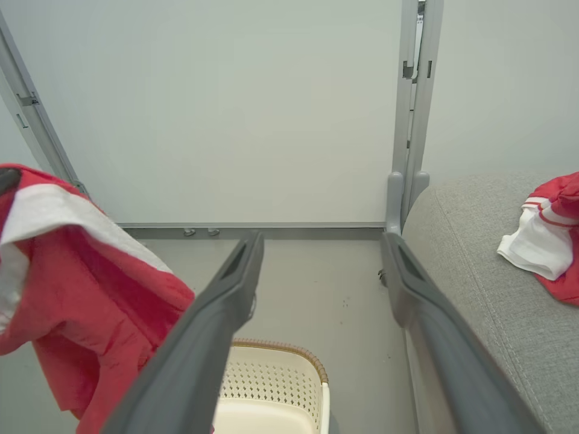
the spot at x=343, y=199 rearward offset from the spot at x=442, y=24: 25.1 centimeters
nearest pick (the spot at x=540, y=79, the spot at x=90, y=129): the spot at x=540, y=79
camera depth of the spot at x=211, y=98: 75.4 centimeters
dist the spot at x=540, y=79 to the spot at x=343, y=199: 52.8 centimeters
less depth (the spot at x=264, y=32 vs the spot at x=174, y=103): the spot at x=264, y=32
